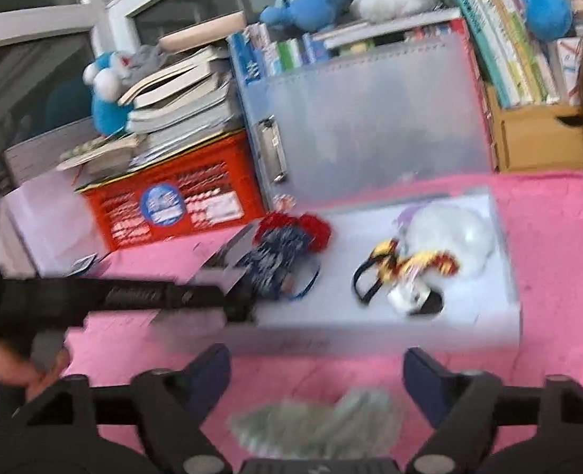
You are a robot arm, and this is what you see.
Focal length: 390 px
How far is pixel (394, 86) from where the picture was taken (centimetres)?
49.7cm.

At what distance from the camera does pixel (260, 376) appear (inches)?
11.0in.

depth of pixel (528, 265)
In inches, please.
11.6in.

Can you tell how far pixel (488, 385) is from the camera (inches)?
3.1in.

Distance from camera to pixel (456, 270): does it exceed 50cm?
No.

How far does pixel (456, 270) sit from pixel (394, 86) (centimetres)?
32.0cm.

